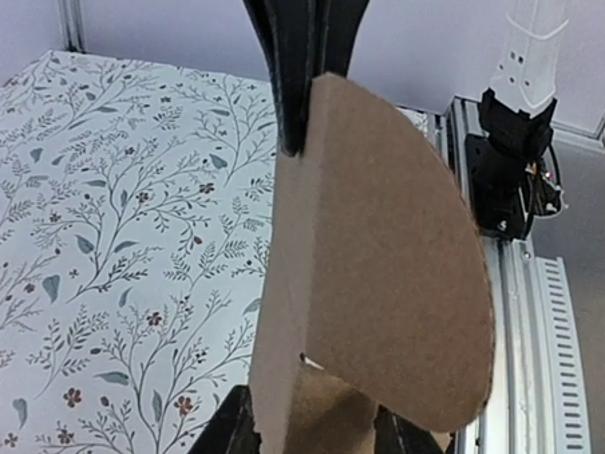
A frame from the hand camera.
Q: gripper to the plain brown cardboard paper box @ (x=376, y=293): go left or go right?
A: Right
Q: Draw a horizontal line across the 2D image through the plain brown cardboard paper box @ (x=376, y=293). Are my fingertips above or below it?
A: Below
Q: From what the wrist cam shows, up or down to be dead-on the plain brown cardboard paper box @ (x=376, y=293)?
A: Up
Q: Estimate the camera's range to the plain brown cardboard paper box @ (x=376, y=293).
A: 7.6 cm
